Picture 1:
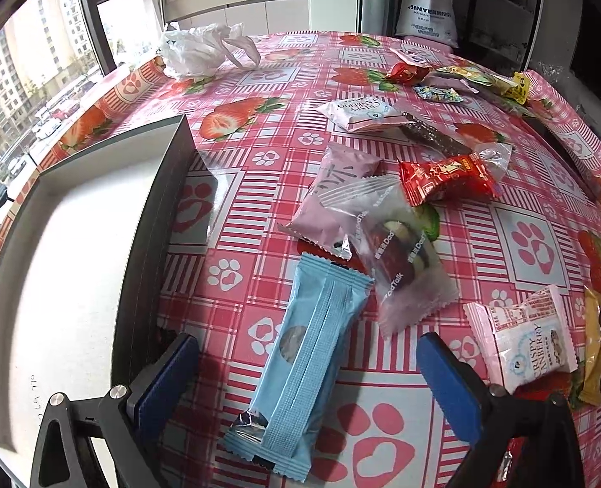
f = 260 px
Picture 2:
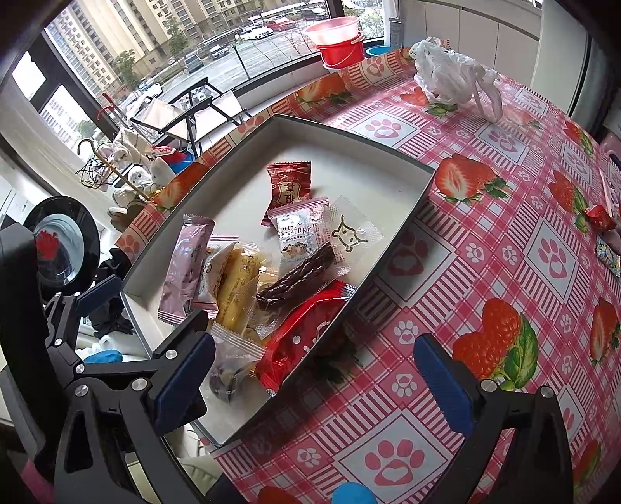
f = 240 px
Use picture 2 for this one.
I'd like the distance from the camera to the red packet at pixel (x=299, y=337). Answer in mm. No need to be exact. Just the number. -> 153
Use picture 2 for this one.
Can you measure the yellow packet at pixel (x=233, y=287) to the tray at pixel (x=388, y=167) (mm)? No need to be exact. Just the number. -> 179
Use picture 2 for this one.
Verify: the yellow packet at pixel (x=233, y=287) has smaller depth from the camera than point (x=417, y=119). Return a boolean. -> True
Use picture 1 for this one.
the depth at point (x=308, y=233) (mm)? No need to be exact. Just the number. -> 127
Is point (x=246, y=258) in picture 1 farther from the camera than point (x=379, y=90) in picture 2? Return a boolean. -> False
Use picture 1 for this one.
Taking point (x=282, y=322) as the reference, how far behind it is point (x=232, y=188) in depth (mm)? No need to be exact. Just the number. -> 59
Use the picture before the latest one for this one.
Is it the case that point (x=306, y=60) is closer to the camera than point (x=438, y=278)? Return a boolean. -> False
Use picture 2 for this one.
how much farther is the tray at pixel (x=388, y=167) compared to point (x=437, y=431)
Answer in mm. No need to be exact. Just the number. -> 78
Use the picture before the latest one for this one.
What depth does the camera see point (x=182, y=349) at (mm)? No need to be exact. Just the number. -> 90
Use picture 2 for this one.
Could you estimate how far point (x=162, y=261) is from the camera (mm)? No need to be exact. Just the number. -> 229
